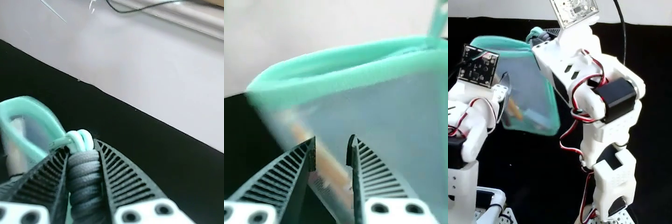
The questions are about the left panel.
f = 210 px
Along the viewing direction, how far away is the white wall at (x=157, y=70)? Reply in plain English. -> Along the camera's viewing axis, the white wall at (x=157, y=70) is 51.4 centimeters out.
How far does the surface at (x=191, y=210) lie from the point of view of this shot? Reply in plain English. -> Along the camera's viewing axis, the surface at (x=191, y=210) is 41.5 centimeters out.
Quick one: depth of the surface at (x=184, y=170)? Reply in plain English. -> Looking through the camera, the surface at (x=184, y=170) is about 47.9 centimeters away.
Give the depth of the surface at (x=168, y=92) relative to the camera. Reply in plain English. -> The depth of the surface at (x=168, y=92) is 53.4 centimeters.
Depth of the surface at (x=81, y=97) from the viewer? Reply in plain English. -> Seen from the camera, the surface at (x=81, y=97) lies at a depth of 59.8 centimeters.
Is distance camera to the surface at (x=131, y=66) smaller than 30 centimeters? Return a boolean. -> false
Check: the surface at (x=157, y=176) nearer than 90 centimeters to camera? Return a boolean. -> true
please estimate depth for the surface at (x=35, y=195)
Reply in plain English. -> Along the camera's viewing axis, the surface at (x=35, y=195) is 8.6 centimeters out.
